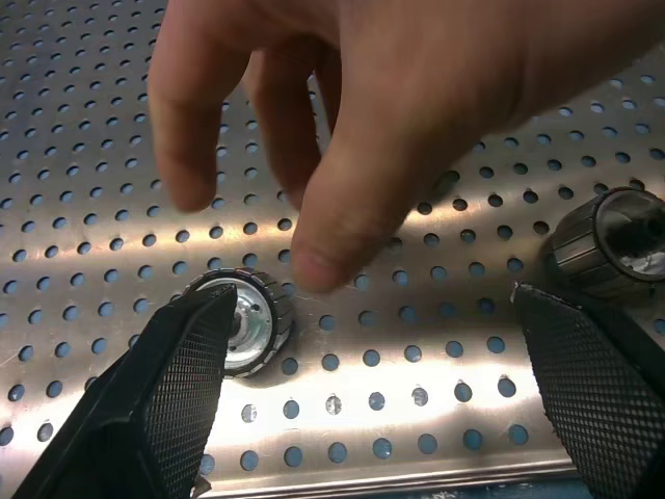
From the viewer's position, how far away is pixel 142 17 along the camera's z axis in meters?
0.278

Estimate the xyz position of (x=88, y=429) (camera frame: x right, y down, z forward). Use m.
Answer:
(-0.032, 0.025, 0.056)

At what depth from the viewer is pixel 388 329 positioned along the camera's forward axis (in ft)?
0.540

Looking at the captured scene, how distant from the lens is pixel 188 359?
7.3 cm

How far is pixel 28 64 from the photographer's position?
265mm

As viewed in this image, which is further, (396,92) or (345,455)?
(345,455)

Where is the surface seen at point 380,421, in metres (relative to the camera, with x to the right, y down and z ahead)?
(0.020, 0.063, 0.149)

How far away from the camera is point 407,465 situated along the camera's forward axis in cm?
14.2

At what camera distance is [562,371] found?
8.1cm

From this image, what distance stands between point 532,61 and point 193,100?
2.94 inches

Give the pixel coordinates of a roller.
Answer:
(241, 321)

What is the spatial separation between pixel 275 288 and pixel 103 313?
3.19 inches

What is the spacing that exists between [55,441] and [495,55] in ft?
0.268

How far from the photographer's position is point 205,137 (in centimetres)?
11.1

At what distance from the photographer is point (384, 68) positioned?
0.063 meters

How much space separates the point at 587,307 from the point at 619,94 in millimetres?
191

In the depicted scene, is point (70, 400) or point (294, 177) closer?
point (294, 177)

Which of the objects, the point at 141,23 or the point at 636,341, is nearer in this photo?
the point at 636,341
